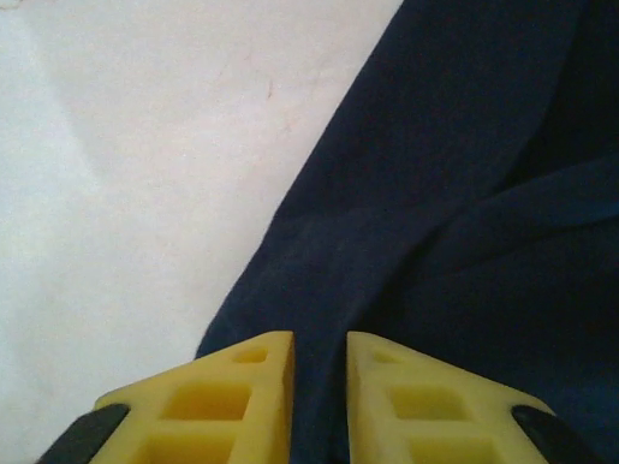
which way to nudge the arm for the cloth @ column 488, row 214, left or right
Right.
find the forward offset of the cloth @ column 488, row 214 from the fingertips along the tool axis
3.8cm.
